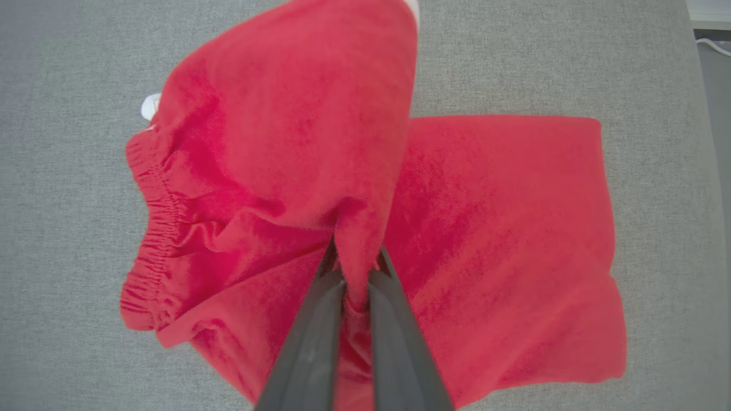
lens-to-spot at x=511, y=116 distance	172 mm
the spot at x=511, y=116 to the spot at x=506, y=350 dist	140 mm
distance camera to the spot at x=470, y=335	157 mm
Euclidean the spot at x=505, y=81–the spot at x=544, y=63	32 mm
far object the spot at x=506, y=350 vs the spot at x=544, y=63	The spot at x=544, y=63
